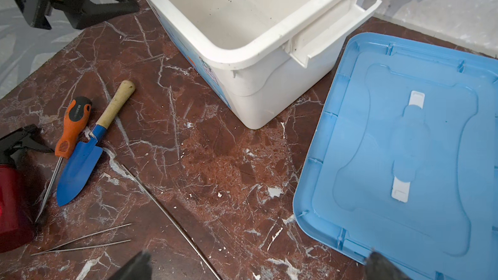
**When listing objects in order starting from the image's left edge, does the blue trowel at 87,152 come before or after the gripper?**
Before.

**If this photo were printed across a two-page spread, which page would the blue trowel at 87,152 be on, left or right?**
Left.

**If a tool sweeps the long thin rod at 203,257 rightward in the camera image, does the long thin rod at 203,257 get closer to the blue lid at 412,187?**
Yes.

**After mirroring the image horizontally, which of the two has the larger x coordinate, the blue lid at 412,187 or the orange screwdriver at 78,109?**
The orange screwdriver.

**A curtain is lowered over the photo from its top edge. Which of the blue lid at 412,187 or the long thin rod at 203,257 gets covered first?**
The blue lid.

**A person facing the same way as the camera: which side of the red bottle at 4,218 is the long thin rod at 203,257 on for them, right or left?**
Right.

